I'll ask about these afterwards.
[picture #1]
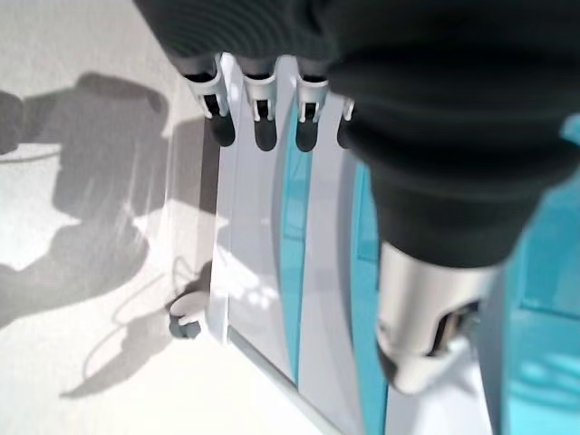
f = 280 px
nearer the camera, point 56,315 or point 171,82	Point 56,315
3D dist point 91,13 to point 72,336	52.6 cm
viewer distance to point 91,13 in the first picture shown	45.0 cm
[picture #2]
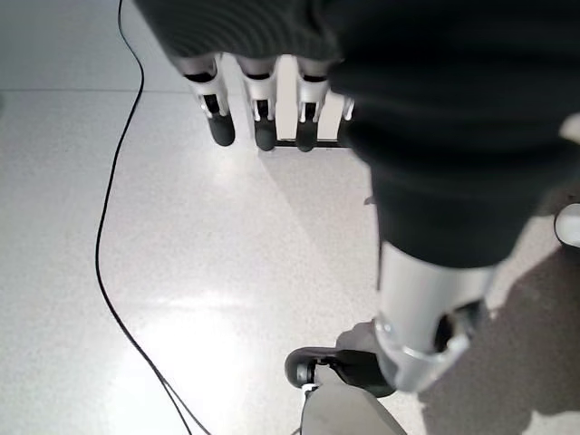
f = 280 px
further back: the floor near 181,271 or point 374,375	The floor near 181,271
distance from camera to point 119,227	56.7 cm
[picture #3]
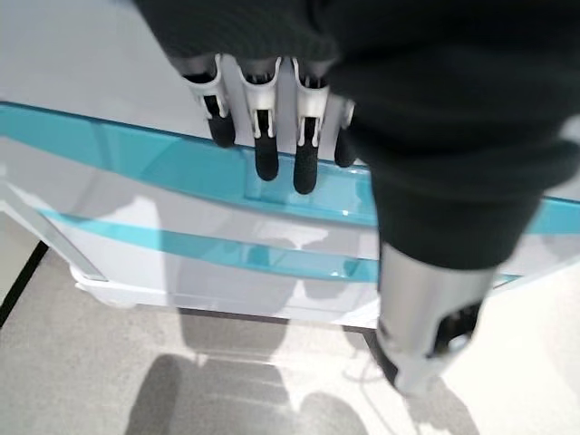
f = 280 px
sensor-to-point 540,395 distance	53.6 cm
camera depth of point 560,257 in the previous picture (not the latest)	50.7 cm
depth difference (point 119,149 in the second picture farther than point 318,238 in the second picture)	10.6 cm
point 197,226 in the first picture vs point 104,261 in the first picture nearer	Point 104,261 in the first picture
